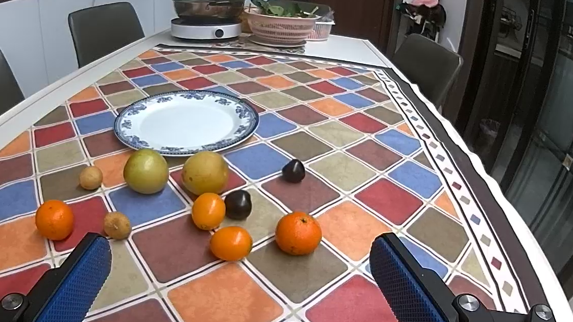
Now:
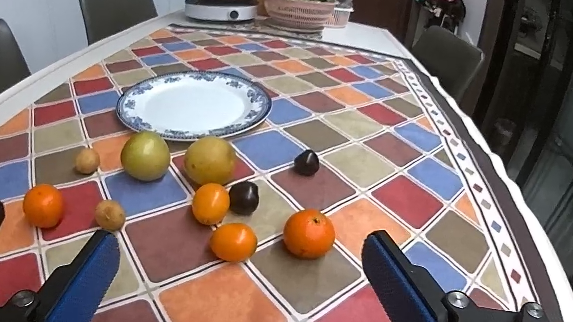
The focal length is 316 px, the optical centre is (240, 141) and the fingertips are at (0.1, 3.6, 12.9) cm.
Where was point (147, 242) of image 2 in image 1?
[153, 248]
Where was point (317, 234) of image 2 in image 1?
[305, 233]
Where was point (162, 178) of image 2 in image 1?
[161, 191]
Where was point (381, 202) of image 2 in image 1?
[364, 203]
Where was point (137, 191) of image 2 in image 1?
[139, 203]
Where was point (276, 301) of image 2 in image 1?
[272, 293]
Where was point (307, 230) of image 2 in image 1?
[296, 230]
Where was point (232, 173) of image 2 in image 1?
[226, 184]
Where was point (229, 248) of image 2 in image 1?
[227, 249]
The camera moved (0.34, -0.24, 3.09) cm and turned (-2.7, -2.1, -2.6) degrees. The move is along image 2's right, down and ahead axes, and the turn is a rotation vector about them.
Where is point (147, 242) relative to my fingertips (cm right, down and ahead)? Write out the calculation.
Match in image 1: (153, 248)
Lens distortion: small
Corrected for the turn = (153, 248) rotated by (2.7, 2.1, 2.6) degrees = (162, 227)
Parallax in x = 162 - 147 = 15 px
Pixels from centre = 162 - 240 = -78 px
Depth = (focal length * move right - pixels from centre * move ahead) / parallax = (316 * 0.34 - (-78) * 3.09) / 15 = (107.44 - (-241.02)) / 15 = 348.46 / 15 = 23.2 cm
Right of the camera: about -7.3 cm
Down from the camera: about 8.0 cm
Offset = (right, down, depth) - fingertips = (-7.3, 8.0, 23.2) - (0.1, 3.6, 12.9) = (-7.4, 4.4, 10.3) cm
Between the fingers? no
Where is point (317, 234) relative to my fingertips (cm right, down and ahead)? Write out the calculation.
Match in image 1: (305, 233)
Lens distortion: too large to triangulate
Depth by eye: about 22.3 cm
Right of the camera: about 5.7 cm
Down from the camera: about 7.0 cm
Offset = (right, down, depth) - fingertips = (5.7, 7.0, 22.3) - (0.1, 3.6, 12.9) = (5.6, 3.4, 9.4) cm
Between the fingers? no
